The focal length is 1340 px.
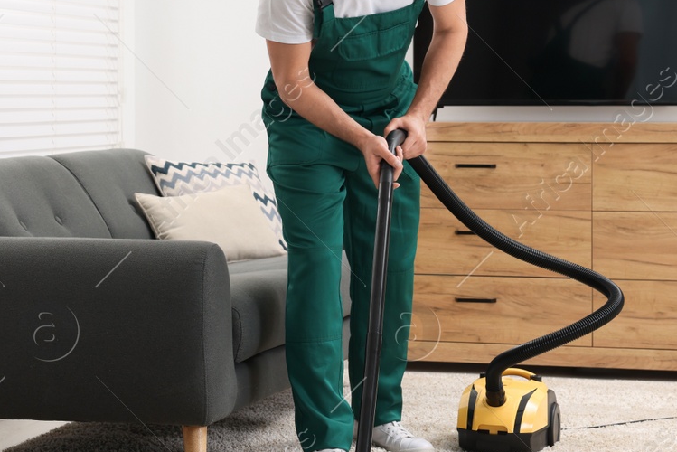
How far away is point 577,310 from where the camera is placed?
4.21m

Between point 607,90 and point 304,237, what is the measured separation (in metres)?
1.88

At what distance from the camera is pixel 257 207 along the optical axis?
3716 mm

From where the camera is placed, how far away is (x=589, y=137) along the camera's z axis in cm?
413

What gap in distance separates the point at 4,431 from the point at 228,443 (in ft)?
2.07

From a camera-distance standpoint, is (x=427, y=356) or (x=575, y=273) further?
(x=427, y=356)

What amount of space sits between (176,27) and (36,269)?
2.37 metres

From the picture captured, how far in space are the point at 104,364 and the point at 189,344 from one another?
0.18 metres

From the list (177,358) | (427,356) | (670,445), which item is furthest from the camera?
(427,356)

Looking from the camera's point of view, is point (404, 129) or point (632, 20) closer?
point (404, 129)

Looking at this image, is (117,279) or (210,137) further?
(210,137)

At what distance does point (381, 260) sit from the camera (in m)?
2.53

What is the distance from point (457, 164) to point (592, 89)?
1.71 feet

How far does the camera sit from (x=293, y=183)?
280 centimetres

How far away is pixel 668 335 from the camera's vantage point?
4.15 metres

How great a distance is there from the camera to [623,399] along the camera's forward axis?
12.5ft

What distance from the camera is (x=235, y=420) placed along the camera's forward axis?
3.36m

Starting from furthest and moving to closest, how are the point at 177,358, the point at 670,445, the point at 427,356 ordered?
the point at 427,356 → the point at 670,445 → the point at 177,358

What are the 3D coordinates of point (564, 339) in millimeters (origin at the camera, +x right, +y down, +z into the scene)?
(473, 237, 2894)

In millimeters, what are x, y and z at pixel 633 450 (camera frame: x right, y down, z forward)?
(657, 501, 3108)

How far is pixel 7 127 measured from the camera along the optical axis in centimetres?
390

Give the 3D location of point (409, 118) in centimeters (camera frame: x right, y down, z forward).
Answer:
(14, -22, 274)

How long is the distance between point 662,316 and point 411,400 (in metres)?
0.92
